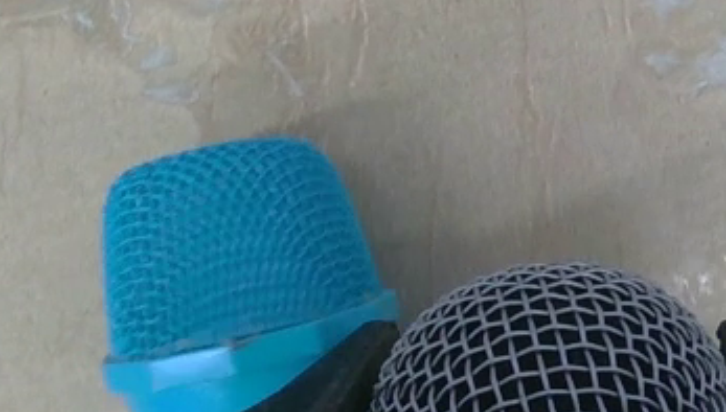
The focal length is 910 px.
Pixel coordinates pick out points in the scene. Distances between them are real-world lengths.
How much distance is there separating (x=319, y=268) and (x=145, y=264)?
0.087ft

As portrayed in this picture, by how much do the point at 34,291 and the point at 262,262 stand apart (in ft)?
0.238

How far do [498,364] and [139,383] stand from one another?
68mm

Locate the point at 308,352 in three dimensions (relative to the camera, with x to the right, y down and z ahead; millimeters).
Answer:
(-8, 23, 146)

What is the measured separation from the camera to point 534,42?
186 mm

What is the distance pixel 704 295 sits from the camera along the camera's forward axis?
178 millimetres

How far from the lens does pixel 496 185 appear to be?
0.186m

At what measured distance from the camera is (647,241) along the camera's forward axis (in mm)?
181

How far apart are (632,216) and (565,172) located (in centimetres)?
1.7

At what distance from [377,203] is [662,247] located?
0.059m

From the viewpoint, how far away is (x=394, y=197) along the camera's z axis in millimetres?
190

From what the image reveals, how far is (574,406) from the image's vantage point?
96 mm

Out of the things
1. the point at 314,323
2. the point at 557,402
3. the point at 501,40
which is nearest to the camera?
the point at 557,402

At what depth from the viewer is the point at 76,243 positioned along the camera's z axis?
0.200 metres

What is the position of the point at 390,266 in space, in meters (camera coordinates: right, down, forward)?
(0.006, 0.012, 0.189)

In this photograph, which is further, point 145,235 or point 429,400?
point 145,235

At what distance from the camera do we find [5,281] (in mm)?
202

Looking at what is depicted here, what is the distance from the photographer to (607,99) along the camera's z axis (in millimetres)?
183

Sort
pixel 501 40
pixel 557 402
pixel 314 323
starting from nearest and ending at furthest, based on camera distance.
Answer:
pixel 557 402, pixel 314 323, pixel 501 40

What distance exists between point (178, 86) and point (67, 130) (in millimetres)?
24

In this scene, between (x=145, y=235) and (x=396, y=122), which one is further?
(x=396, y=122)

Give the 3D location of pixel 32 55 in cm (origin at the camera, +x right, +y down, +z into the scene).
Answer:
(-6.4, -3.0, 20.2)

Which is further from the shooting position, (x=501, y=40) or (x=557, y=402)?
(x=501, y=40)
